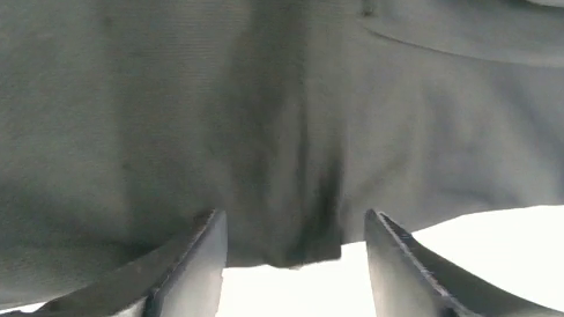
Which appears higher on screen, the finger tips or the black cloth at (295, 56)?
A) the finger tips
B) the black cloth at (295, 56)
B) the black cloth at (295, 56)
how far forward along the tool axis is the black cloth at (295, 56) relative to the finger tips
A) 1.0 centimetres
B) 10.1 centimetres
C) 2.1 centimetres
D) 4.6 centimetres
D) 4.6 centimetres
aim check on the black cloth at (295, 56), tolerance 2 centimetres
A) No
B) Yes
A) No
